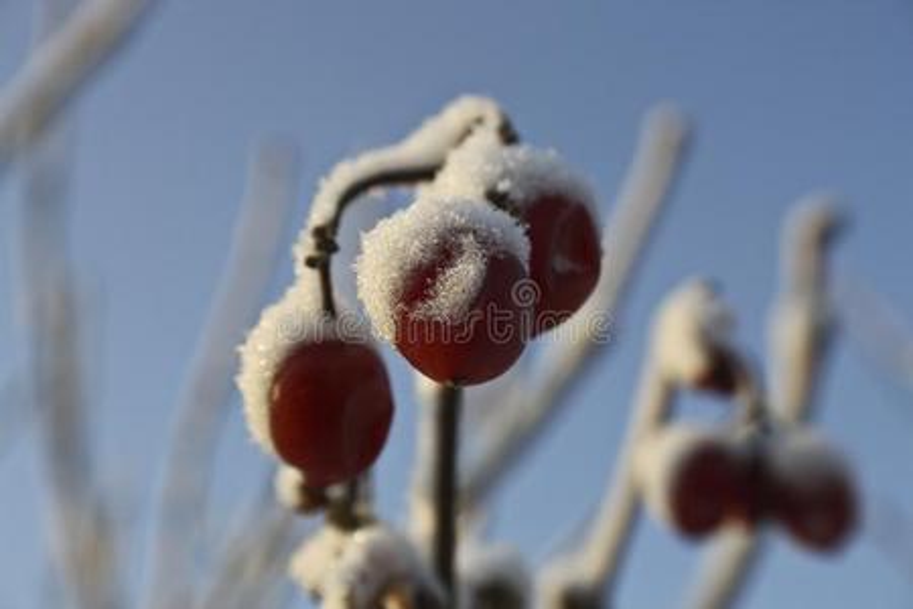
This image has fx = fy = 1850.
Query: Ignore everything else; how wide is the snow-covered berry at (315, 388)? No need to be exact.
Result: 9 millimetres
